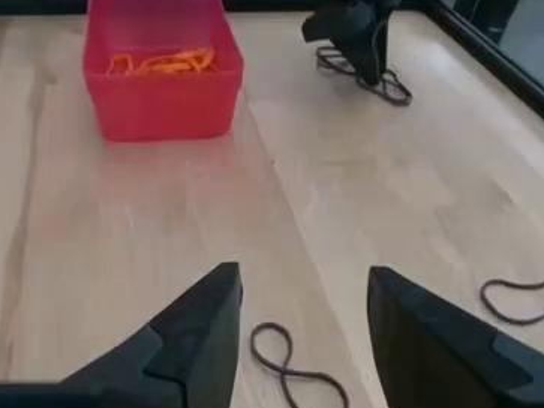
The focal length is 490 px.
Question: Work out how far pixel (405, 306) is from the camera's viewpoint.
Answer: Maybe 8.4 centimetres.

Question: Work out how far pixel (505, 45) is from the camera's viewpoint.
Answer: Maybe 285.3 centimetres.

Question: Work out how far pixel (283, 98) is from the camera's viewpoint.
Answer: Maybe 48.5 centimetres.

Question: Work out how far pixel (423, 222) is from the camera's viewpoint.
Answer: Maybe 37.6 centimetres.

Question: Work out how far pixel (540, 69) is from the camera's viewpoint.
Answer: Maybe 266.4 centimetres.

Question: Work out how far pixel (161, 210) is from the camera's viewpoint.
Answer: Maybe 35.5 centimetres.

